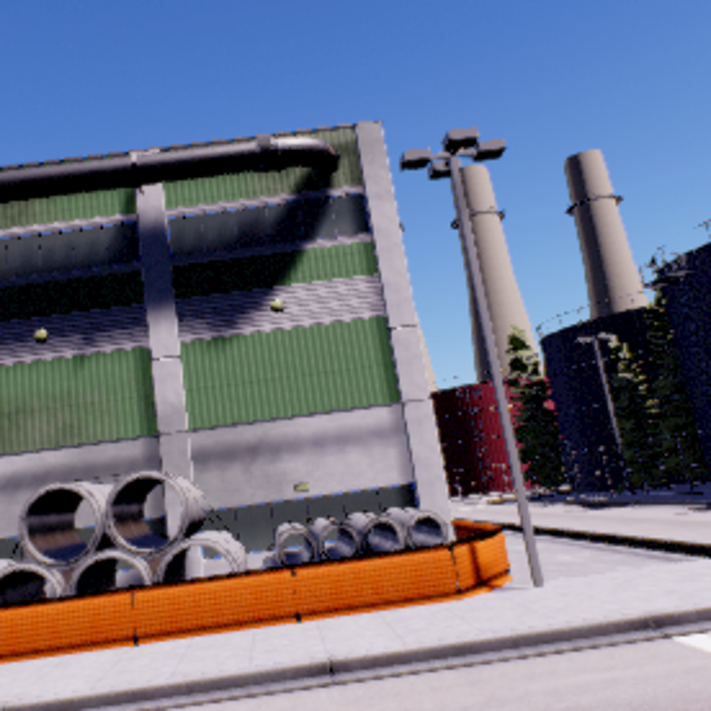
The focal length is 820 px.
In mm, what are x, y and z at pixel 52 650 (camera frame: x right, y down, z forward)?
(-6205, 5941, 16762)

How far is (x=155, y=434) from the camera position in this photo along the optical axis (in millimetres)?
26458

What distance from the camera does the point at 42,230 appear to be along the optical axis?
1079 inches

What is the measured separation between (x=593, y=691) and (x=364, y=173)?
68.6ft

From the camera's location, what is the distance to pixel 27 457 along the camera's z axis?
1030 inches

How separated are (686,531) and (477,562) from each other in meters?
12.4

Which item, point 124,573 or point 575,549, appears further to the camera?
point 575,549

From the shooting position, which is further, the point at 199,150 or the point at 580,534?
the point at 580,534

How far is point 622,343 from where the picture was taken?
202 feet

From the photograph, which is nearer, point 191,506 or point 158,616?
point 158,616

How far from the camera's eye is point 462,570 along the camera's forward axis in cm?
1814

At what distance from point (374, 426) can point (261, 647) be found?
13084mm

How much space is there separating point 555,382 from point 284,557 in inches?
1919

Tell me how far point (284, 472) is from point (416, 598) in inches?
395

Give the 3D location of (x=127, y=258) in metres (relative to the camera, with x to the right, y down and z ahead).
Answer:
(-7.97, -3.38, 27.70)

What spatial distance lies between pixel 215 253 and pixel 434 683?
18.7 metres

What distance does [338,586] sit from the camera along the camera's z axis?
17.5m

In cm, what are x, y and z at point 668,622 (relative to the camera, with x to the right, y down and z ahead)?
(472, 403, 1373)

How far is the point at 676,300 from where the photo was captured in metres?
46.3

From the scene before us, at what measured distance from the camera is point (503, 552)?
67.8 ft

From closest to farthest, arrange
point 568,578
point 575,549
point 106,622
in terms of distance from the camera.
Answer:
point 106,622 → point 568,578 → point 575,549

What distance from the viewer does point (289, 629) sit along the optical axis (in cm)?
1656

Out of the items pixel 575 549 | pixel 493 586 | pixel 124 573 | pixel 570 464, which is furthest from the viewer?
pixel 570 464
